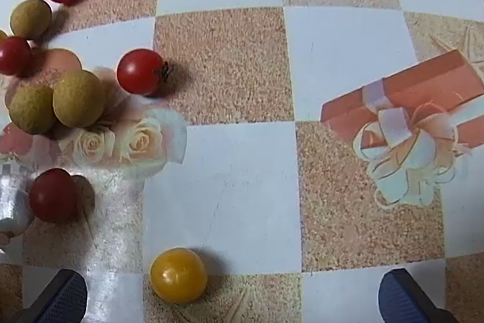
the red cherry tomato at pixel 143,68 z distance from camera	14.2 cm
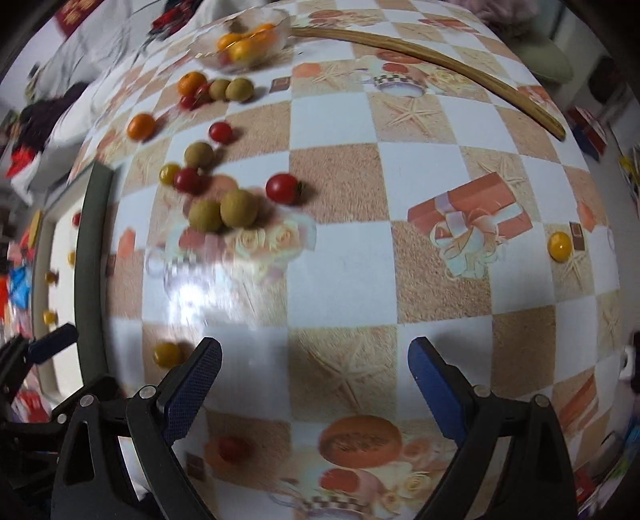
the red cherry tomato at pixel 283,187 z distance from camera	14.6 cm
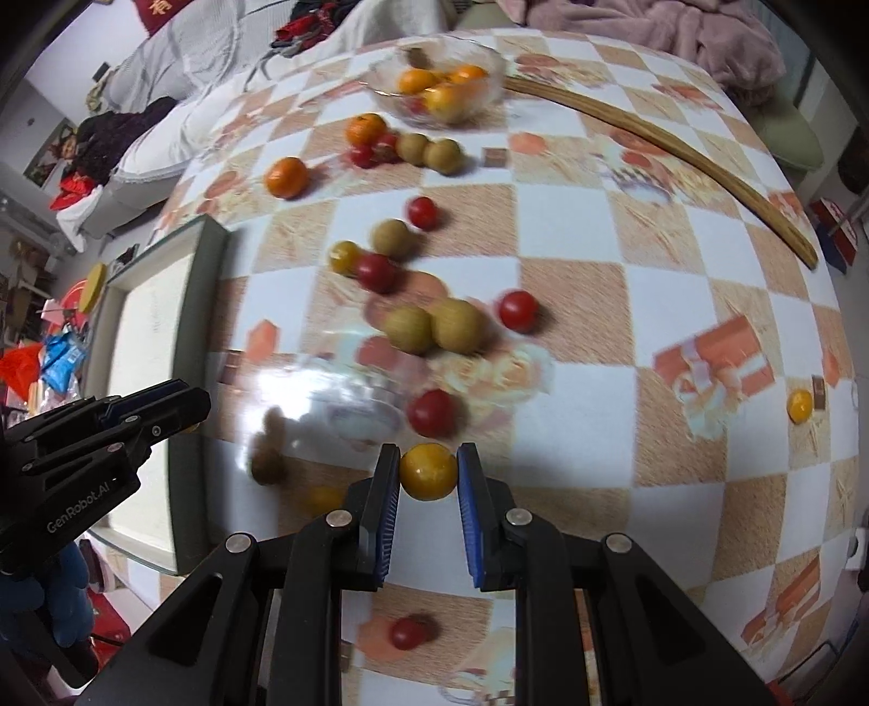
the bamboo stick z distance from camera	19.6 cm
